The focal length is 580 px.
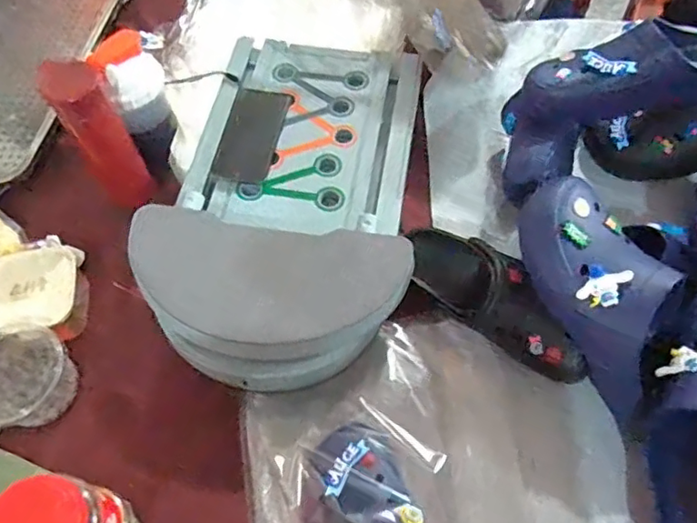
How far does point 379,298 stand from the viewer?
2.071 ft

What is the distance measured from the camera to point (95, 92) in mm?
655

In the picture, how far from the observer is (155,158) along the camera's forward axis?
787 mm

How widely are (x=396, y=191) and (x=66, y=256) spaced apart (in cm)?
42.6

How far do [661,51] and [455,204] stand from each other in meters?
0.311

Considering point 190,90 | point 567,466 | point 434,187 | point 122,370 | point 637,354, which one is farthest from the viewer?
point 190,90

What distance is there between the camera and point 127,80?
0.709 metres

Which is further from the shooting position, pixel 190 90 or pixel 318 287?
pixel 190 90

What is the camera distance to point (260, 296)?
0.642 metres

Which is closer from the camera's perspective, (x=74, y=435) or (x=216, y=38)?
(x=74, y=435)

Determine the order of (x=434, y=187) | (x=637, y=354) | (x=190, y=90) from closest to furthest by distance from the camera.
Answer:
(x=637, y=354)
(x=434, y=187)
(x=190, y=90)

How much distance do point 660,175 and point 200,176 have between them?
62.0 centimetres

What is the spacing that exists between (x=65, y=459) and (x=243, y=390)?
22.5cm

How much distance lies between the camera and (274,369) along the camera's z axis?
64.6 cm

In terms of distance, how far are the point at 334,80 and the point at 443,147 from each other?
0.187 m

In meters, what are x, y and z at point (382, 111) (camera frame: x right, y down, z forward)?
(0.047, -0.212, 0.807)

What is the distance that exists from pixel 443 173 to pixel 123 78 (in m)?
0.441

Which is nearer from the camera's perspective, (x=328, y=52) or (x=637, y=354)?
(x=637, y=354)

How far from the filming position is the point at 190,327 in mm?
636

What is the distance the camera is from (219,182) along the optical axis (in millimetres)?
750

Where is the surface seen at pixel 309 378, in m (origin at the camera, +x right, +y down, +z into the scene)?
(-0.046, 0.136, 0.673)

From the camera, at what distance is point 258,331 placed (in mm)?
634

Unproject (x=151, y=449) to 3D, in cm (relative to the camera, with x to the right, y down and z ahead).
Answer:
(-23.3, 22.2, 68.5)
